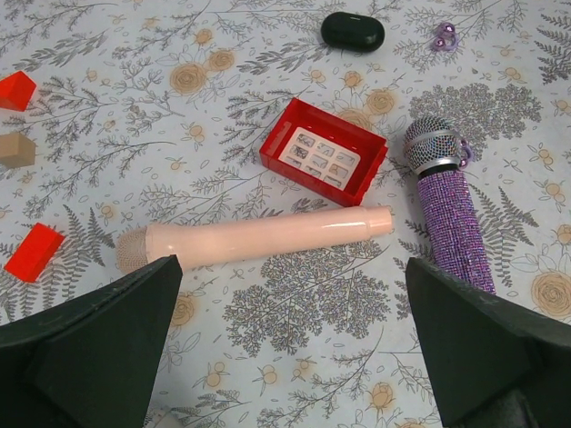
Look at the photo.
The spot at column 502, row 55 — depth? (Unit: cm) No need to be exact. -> 41 cm from the camera.
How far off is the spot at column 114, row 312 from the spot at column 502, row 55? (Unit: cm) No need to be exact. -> Around 45 cm, point to point.
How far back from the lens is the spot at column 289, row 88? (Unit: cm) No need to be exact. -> 41 cm, roughly.
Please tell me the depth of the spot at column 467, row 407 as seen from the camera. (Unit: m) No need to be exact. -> Depth: 0.09 m.
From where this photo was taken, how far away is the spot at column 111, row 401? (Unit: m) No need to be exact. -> Roughly 0.10 m from the viewpoint.
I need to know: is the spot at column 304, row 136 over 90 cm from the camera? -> No.
